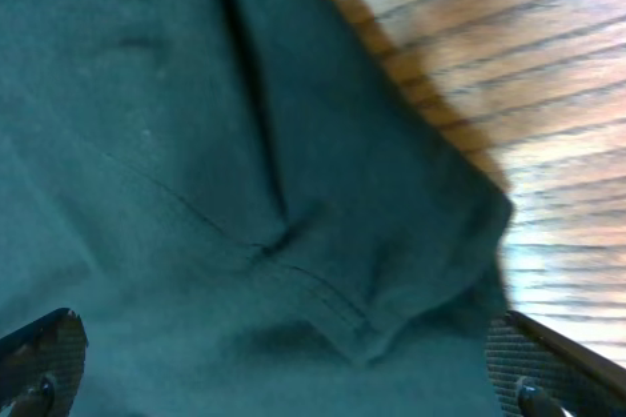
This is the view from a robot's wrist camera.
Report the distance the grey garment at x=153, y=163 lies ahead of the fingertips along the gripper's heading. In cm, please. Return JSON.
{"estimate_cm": 6.9}
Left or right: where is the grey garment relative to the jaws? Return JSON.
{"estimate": "left"}
